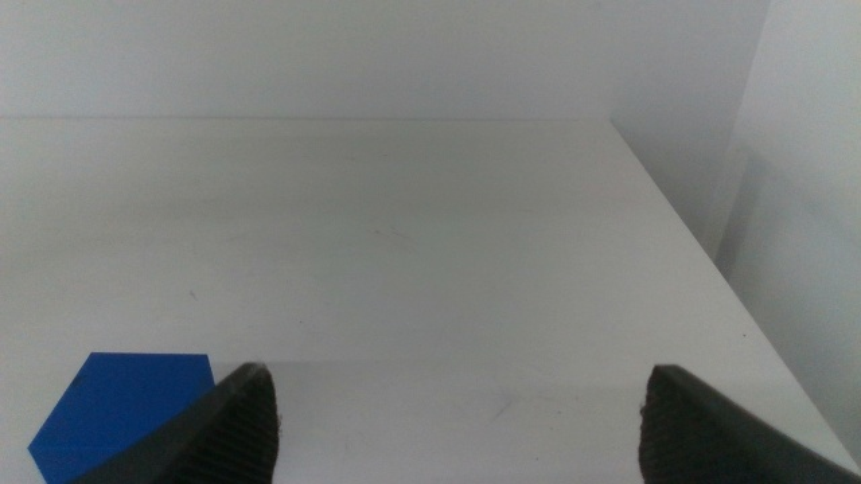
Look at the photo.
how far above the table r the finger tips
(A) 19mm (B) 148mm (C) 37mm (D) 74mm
B
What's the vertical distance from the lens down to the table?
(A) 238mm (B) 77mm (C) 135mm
A
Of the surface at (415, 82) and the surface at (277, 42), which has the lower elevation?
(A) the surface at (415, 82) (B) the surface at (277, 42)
A
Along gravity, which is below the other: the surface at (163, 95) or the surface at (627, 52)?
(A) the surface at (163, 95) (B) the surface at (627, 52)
A
